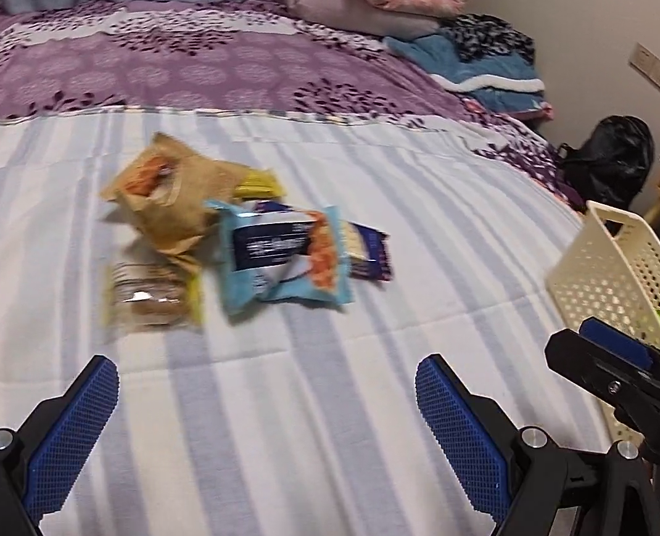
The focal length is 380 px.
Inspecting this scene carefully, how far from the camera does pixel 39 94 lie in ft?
1.58

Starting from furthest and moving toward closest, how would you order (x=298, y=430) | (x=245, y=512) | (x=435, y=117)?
(x=435, y=117) > (x=298, y=430) > (x=245, y=512)

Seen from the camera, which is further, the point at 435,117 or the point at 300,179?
the point at 435,117

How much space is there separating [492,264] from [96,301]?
37.0 centimetres

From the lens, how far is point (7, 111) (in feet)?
1.41

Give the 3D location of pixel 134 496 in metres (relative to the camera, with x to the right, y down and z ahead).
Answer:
(-0.099, 0.127, 0.158)

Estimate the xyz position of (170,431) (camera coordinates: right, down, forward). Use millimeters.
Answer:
(-88, 96, 190)

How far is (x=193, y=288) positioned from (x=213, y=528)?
0.15 metres

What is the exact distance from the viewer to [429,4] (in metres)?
1.10

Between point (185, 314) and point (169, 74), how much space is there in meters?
0.61

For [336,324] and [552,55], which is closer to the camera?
[336,324]

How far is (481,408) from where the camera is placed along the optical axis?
0.09 metres

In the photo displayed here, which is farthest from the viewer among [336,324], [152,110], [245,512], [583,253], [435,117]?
[435,117]

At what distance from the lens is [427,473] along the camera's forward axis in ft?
0.72

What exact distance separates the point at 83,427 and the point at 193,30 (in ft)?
3.52

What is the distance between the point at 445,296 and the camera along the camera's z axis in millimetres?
327

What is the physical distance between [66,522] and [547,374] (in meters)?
0.38

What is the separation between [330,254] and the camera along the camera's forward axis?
0.28 m

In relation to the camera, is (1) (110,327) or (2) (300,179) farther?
(2) (300,179)

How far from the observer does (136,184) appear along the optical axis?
27.7 cm

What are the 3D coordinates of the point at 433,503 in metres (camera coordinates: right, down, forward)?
(0.073, 0.149, 0.205)

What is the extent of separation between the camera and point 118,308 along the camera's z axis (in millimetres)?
227

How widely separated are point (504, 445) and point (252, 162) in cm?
37.9
